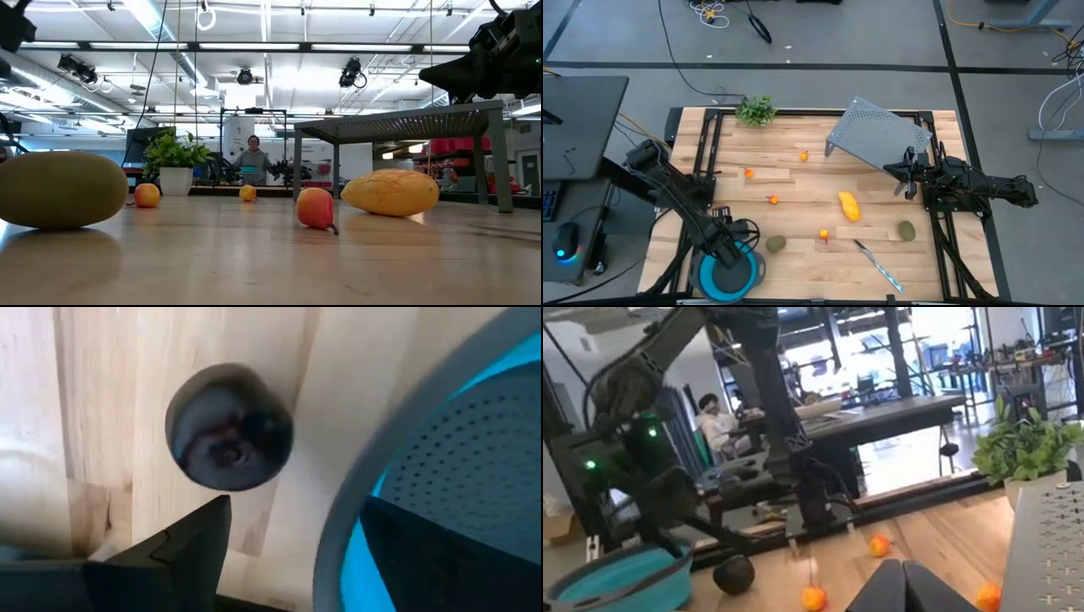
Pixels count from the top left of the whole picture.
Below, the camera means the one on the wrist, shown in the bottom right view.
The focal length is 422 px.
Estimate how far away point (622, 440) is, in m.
0.526
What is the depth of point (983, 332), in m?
4.307
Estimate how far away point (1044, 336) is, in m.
4.252
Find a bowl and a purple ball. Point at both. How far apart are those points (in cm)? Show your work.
Bowl: pixel (626, 591), depth ≈ 53.0 cm
Purple ball: pixel (732, 576), depth ≈ 60.4 cm
Difference across the image ≈ 11.2 cm
Depth difference = 60.4 − 53.0 = 7.4 cm
Distance = √(difference across the image² + depth difference²) = √(11.2² + 7.4²) = 13.4 cm
